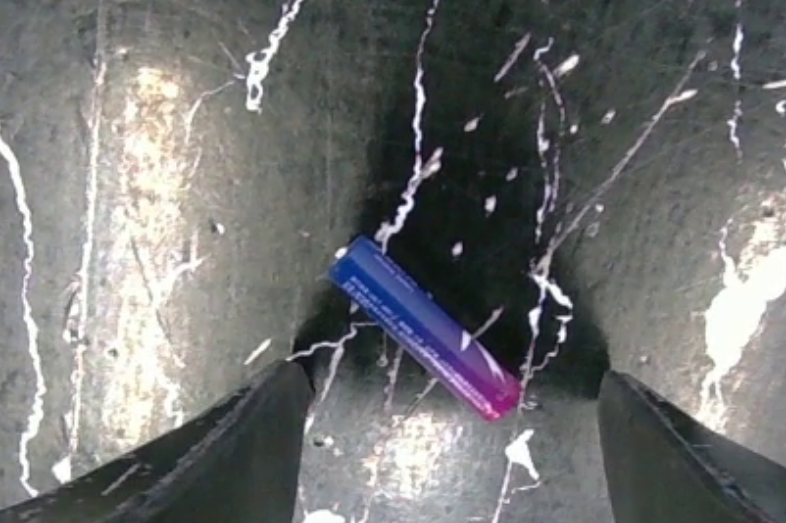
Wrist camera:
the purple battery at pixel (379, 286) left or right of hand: Left.
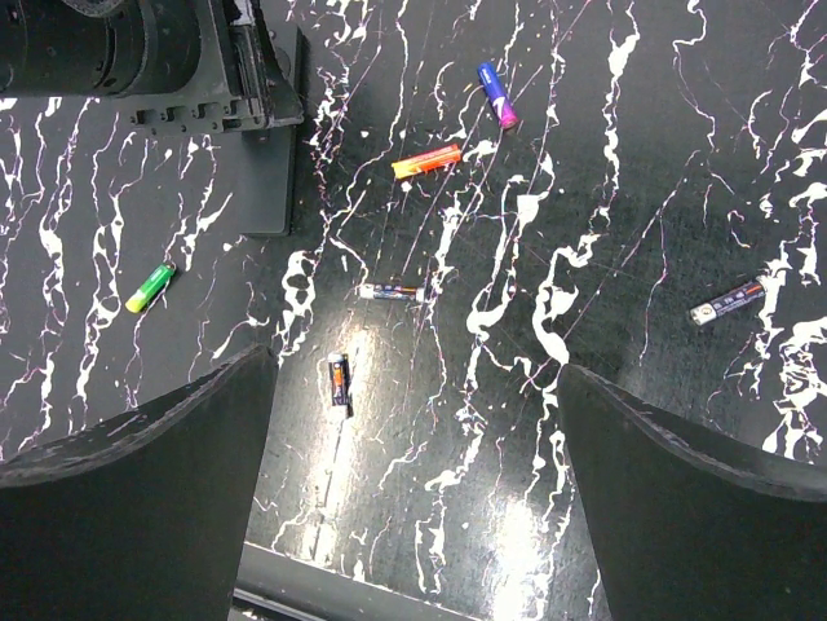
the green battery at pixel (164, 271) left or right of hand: Left.
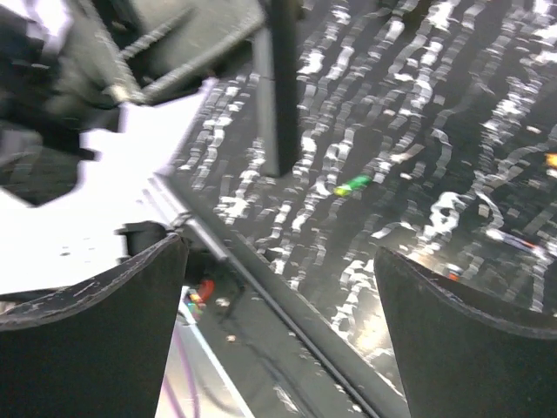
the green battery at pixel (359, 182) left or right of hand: Right.
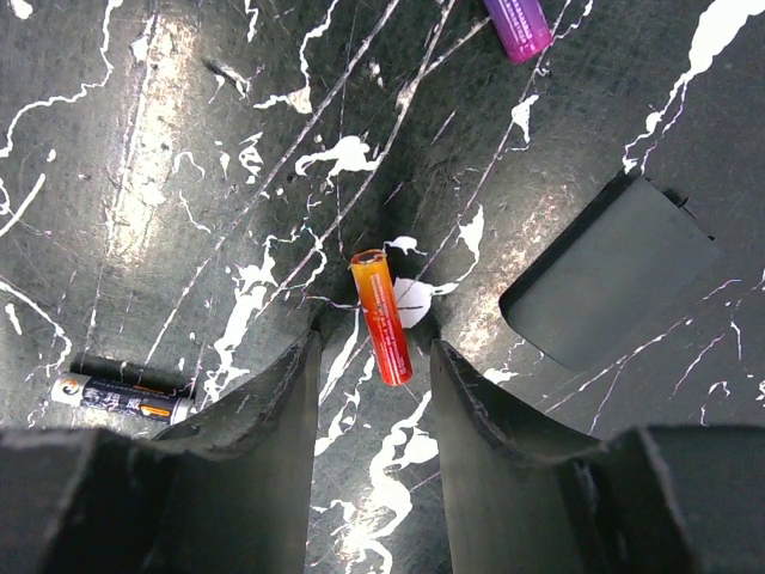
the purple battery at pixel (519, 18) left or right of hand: Right.
